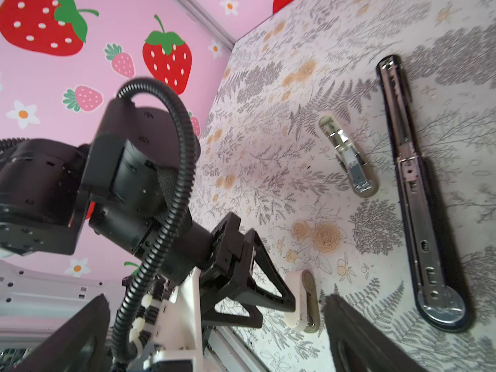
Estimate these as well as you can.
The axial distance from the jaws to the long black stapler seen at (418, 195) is 122 mm.
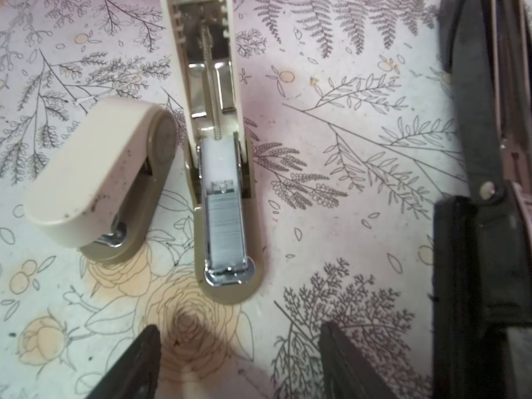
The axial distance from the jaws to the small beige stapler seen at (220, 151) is 38 mm.
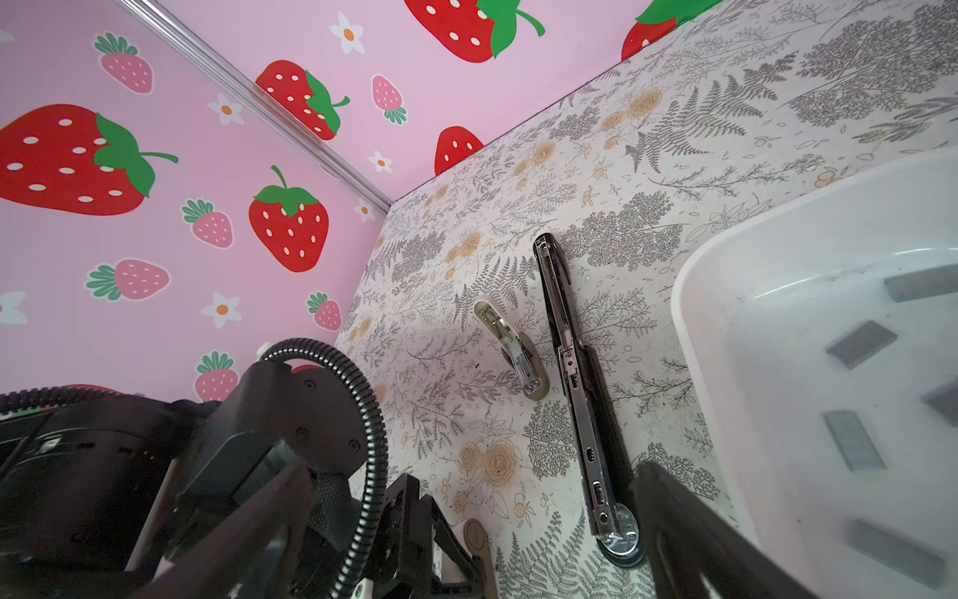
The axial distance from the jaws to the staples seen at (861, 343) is 97 mm.
